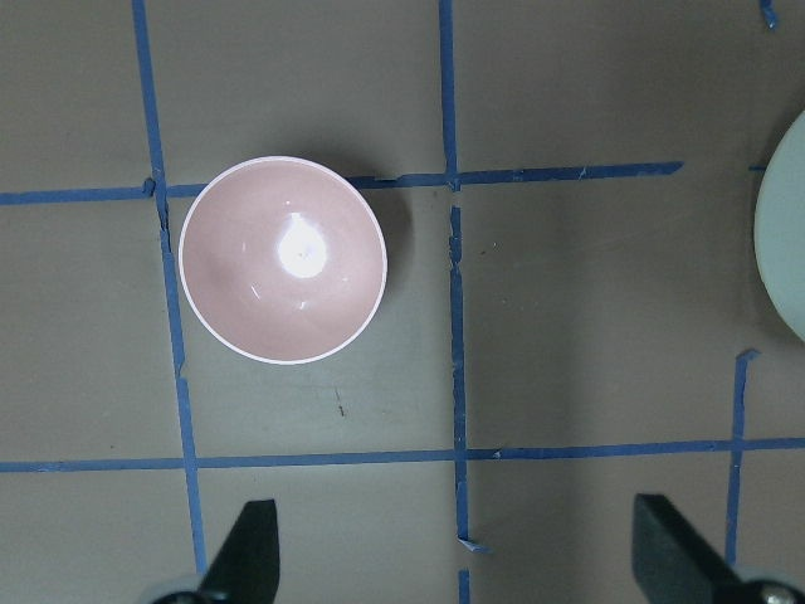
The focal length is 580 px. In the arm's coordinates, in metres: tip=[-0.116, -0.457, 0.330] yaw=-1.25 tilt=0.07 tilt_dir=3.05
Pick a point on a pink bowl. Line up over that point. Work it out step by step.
Pink bowl: pixel (283, 248)
Going straight down, the gripper lands at: (431, 306)
Offset right in the image ≈ -0.121 m
Offset up in the image ≈ 0.050 m
Image right, in the arm's axes = (cos(yaw), sin(yaw)) = (cos(-1.25), sin(-1.25)) = (0.315, -0.949)
Image up, in the arm's axes = (-sin(yaw), cos(yaw)) = (0.949, 0.315)
Move = offset right × image right + offset up × image up = -0.121 × (0.315, -0.949) + 0.050 × (0.949, 0.315) = (0.009, 0.131) m
Target = tip + move = (-0.116, -0.457) + (0.009, 0.131) = (-0.107, -0.326) m
Length of the move = √(0.009² + 0.131²) = 0.131 m
Lined up before the move (within 0.02 m)? 0.131 ≥ 0.02, so no
